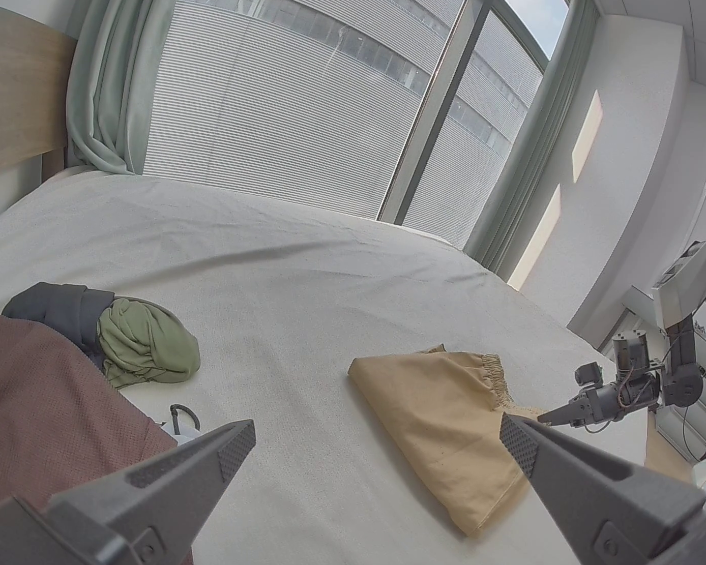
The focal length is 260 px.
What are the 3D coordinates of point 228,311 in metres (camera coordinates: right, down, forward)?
(-0.191, 0.043, 0.384)

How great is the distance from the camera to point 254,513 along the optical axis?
170mm

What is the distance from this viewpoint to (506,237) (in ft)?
6.08

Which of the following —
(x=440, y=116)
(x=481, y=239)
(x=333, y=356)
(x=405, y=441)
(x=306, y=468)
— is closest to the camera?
(x=306, y=468)

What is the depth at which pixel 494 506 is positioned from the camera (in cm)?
18.7

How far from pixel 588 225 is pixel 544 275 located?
0.52 m

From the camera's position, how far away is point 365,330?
1.515 feet

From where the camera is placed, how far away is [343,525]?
0.18 meters

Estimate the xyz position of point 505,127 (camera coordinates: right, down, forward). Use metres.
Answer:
(1.044, -1.091, 1.502)

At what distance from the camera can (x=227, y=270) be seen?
477 mm

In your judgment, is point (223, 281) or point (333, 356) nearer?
point (333, 356)

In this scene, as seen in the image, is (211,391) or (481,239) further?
(481,239)

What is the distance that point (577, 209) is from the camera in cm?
153.5

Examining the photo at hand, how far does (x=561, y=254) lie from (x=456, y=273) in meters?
1.34

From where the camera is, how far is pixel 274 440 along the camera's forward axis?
9.46 inches

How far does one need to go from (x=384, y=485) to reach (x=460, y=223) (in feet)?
6.00

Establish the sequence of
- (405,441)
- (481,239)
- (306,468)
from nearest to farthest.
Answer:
(306,468) → (405,441) → (481,239)

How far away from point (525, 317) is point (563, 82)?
77.95 inches

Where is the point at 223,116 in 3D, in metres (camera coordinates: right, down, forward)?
(-0.564, -0.710, 0.964)

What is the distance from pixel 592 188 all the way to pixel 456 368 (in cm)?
210.0

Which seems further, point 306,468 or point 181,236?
point 181,236

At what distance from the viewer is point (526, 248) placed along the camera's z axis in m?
1.87

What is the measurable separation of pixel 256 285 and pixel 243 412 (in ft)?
0.85
